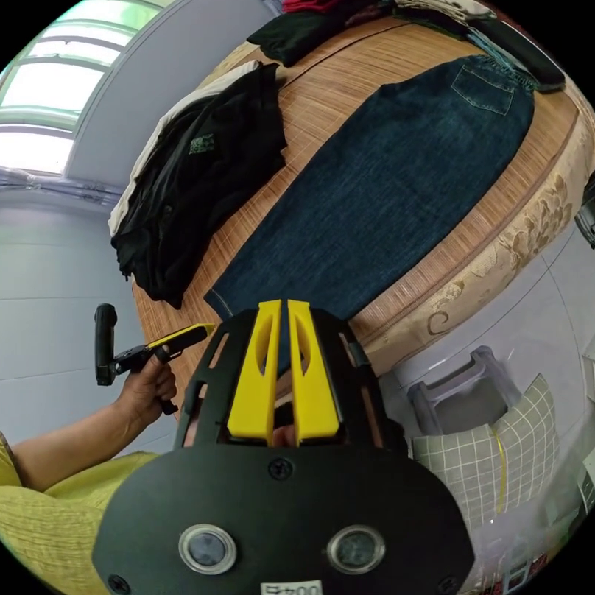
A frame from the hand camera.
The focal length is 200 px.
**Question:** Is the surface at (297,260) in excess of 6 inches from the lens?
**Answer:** Yep

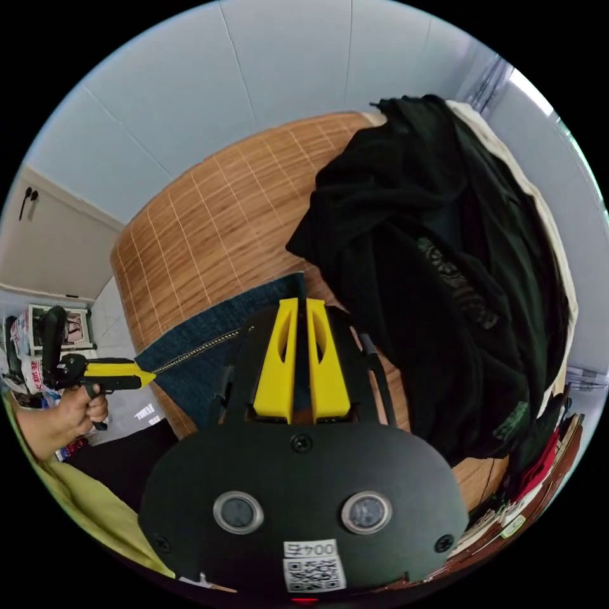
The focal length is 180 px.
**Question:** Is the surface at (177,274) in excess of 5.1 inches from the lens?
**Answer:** Yep

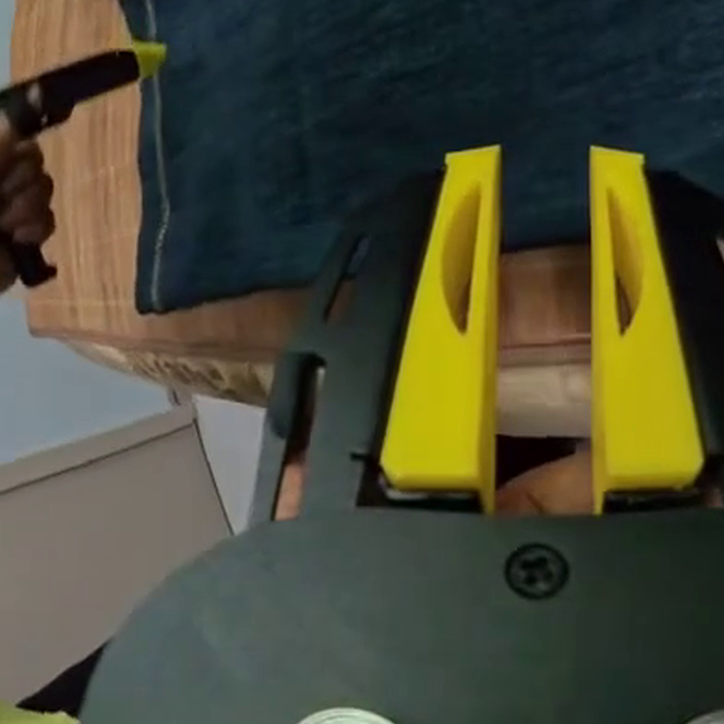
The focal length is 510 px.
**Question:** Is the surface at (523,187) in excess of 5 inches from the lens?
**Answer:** Yep

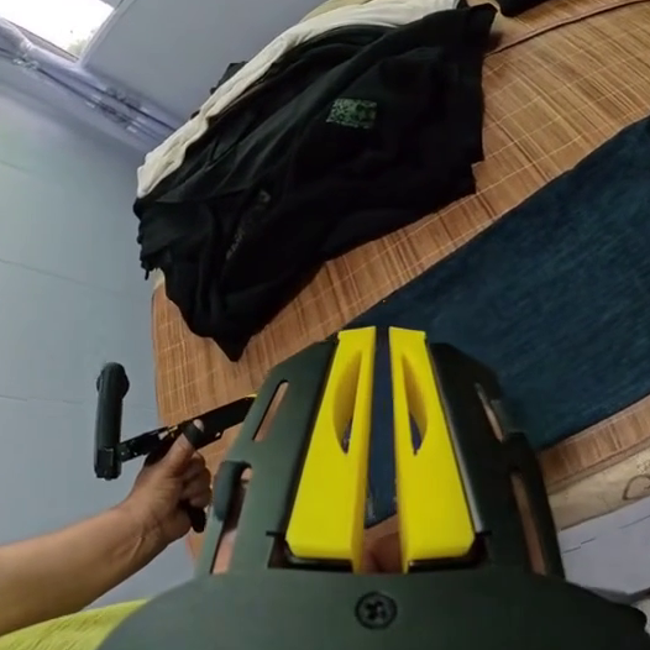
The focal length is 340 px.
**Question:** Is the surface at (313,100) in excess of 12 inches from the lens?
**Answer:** Yep

